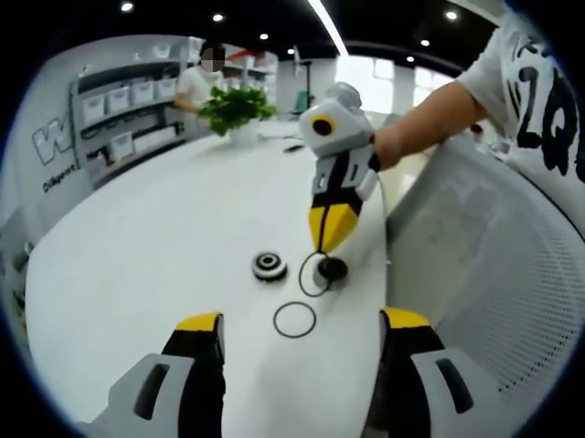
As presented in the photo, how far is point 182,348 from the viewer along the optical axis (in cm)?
6.2

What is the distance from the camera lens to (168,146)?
2135 mm

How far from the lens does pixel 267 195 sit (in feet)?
1.340

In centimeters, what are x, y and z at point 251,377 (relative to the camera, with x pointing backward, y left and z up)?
(-13.2, 4.2, -13.7)

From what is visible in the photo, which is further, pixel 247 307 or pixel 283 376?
pixel 247 307

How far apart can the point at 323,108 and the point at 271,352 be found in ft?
0.834

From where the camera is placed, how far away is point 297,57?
4.945ft

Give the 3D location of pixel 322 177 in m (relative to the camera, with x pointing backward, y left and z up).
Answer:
(-0.232, -0.029, 0.058)

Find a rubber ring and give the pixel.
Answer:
(300, 276)

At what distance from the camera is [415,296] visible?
21.7 cm

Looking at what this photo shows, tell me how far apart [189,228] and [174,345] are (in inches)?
11.40

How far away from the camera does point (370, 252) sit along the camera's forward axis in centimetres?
26.8

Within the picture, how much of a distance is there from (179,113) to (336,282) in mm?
3096

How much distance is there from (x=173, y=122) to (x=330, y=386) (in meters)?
3.138

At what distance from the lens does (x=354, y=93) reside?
6.98 inches

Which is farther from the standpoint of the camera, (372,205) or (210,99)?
(210,99)

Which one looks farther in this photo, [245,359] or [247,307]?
[247,307]

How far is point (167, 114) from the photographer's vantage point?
6.449 feet
